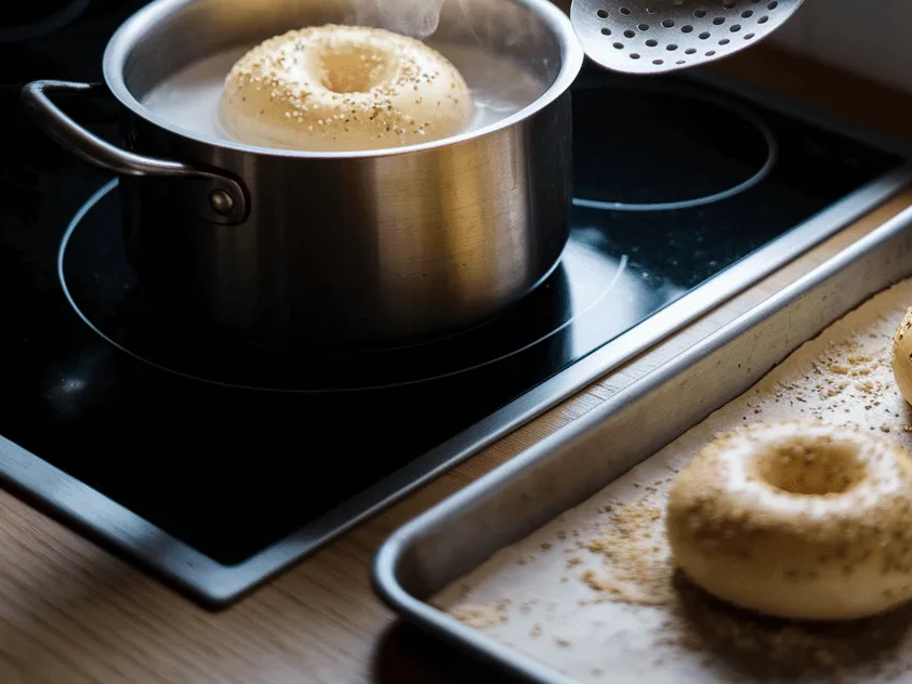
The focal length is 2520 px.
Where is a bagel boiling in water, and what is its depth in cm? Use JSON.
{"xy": [343, 92], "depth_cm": 107.3}
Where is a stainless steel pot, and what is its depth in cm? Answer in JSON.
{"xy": [342, 202], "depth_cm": 95.2}
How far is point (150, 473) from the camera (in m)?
0.94
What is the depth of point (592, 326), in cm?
103.5
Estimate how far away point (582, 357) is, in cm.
101.2
